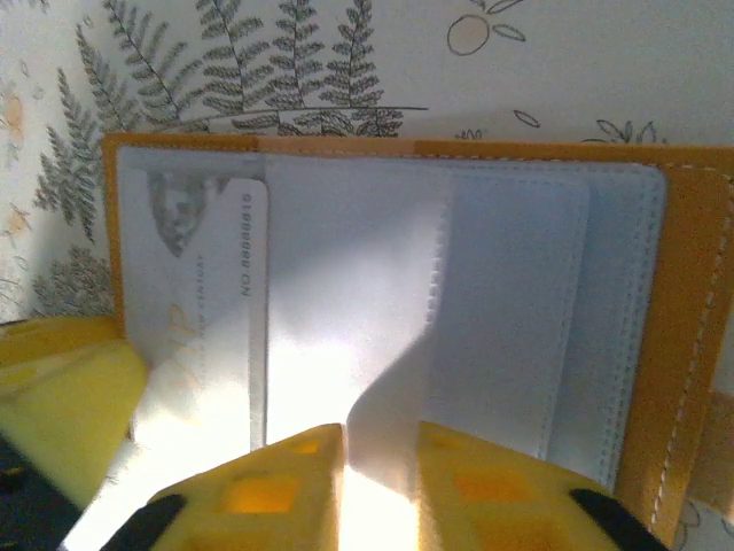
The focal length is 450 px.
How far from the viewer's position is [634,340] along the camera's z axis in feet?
0.25

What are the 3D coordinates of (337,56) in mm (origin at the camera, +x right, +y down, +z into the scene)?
(-8, -51, 105)

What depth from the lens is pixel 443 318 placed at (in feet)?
0.30

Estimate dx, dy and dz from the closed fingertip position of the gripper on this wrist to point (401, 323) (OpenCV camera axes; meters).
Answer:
(0.006, -0.025, 0.002)

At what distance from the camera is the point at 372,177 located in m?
0.09

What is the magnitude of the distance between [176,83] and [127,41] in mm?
26

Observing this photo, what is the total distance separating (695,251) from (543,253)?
24 mm

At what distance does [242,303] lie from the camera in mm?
114

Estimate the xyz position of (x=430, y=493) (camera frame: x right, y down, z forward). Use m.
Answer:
(0.009, 0.031, 0.064)

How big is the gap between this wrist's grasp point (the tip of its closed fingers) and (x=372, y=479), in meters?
0.02

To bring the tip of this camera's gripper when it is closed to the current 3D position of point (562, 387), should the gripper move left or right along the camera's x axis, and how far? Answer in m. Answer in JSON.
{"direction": "right", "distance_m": 0.035}

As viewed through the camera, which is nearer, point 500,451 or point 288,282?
point 500,451

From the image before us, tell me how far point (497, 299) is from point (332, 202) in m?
0.04

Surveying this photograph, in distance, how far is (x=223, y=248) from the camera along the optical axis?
0.11m

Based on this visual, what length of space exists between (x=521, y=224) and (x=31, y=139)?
186 mm

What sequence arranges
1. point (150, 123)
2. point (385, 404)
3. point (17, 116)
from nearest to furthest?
1. point (385, 404)
2. point (150, 123)
3. point (17, 116)

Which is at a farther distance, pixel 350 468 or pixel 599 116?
pixel 350 468

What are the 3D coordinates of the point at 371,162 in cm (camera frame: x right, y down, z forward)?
(0.0, -2.4, 9.5)

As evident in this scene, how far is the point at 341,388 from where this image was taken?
0.10 meters

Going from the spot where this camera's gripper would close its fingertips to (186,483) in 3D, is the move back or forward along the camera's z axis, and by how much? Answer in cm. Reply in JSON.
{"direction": "back", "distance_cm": 2.6}

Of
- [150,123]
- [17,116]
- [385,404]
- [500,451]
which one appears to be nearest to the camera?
[500,451]

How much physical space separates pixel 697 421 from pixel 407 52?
0.09 meters

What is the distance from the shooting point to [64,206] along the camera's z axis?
166 mm

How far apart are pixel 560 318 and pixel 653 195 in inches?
1.00

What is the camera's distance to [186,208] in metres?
0.12

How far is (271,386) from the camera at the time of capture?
4.51 inches
